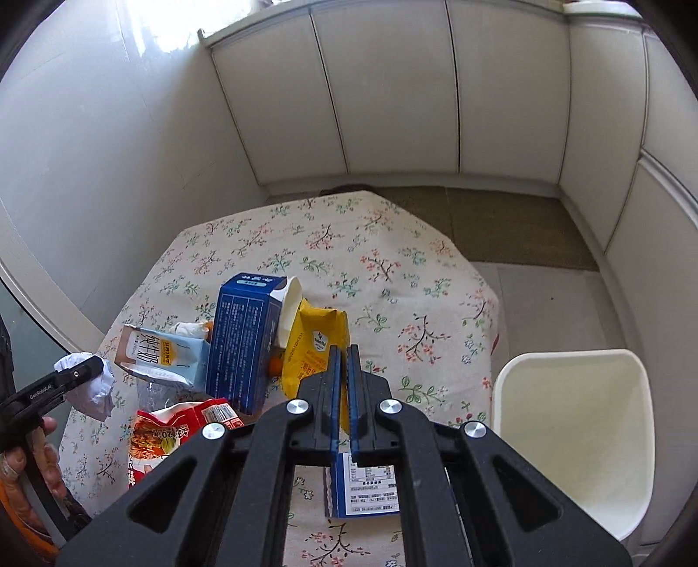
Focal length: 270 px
Q: Any blue-edged white packet in view?
A: Yep
Q: Camera distance of the point at (x=348, y=128) (cm)? Number only.
A: 78.3
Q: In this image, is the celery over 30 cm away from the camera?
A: No celery visible
Q: Which sits in front relative to the camera, the point at (x=295, y=248) or the point at (x=419, y=142)?
A: point at (x=295, y=248)
Q: Locate a red snack bag with one point.
A: (x=175, y=432)
